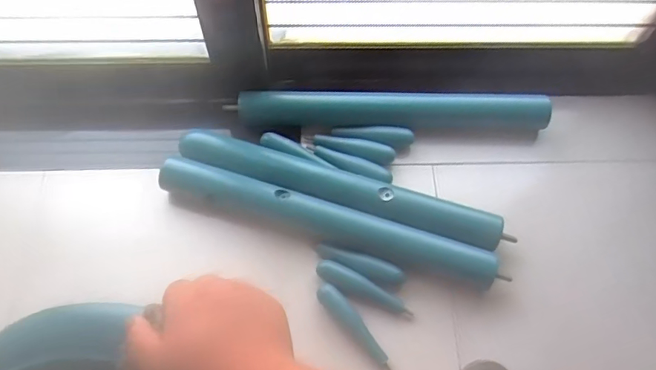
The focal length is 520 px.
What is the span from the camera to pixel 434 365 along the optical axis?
67.6 cm

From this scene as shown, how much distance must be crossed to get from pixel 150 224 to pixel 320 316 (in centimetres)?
29.6

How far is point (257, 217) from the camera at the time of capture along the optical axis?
72.5 centimetres

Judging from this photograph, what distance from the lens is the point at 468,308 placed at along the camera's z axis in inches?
27.48

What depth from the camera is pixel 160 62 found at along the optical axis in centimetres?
77.2

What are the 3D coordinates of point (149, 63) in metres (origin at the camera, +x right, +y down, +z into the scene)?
(-0.267, -0.181, 0.776)

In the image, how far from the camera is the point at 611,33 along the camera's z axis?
0.826 metres

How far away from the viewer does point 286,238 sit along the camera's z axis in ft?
2.395

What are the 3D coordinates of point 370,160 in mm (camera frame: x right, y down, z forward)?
(64, -37, 778)

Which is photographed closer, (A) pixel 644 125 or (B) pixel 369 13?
(A) pixel 644 125

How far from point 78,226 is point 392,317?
483 mm

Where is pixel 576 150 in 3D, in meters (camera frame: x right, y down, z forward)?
(0.439, -0.061, 0.919)

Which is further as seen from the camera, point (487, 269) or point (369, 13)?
point (369, 13)

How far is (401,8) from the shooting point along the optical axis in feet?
3.438

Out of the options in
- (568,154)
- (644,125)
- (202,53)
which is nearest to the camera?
(202,53)

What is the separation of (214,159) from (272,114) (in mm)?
118

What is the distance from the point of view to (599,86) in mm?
875

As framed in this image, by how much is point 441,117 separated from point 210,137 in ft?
1.231

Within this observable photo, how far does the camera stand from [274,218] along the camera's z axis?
718 millimetres

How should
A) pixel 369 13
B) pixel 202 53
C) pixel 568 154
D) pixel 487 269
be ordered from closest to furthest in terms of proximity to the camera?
1. pixel 487 269
2. pixel 202 53
3. pixel 568 154
4. pixel 369 13

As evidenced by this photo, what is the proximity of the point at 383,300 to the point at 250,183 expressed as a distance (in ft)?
0.795

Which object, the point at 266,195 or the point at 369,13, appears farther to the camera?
the point at 369,13

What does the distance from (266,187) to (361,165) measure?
149mm
